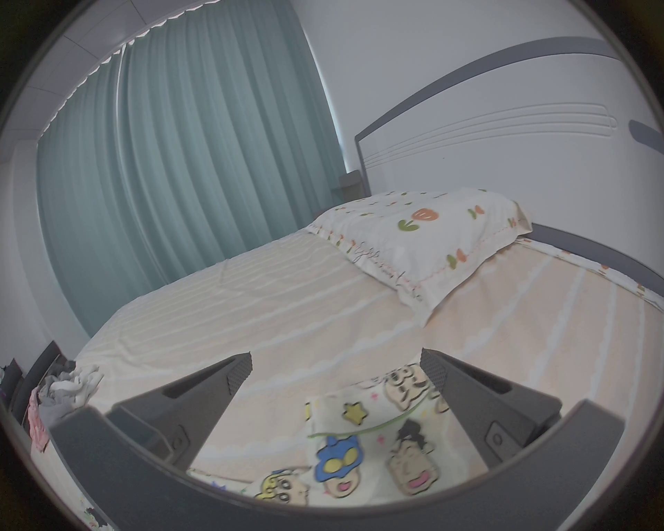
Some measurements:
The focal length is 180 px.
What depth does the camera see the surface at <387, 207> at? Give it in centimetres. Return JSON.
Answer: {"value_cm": 50.4}
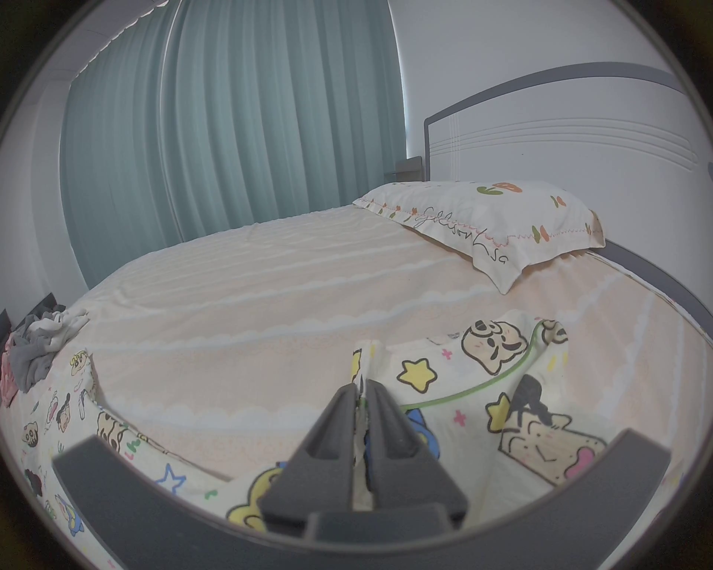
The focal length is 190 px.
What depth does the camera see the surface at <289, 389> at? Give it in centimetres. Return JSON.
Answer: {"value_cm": 10.6}
